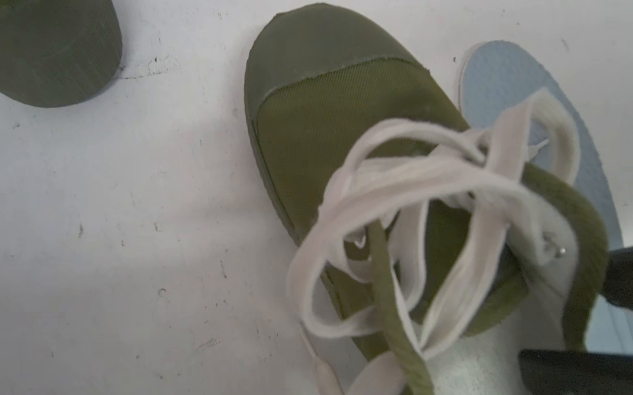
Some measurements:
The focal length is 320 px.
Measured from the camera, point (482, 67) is 22 cm away.
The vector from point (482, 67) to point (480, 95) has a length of 2 cm.
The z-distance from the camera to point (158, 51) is 17 cm.
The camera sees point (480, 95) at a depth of 21 cm.
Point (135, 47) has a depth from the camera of 17 cm.
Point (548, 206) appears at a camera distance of 10 cm.
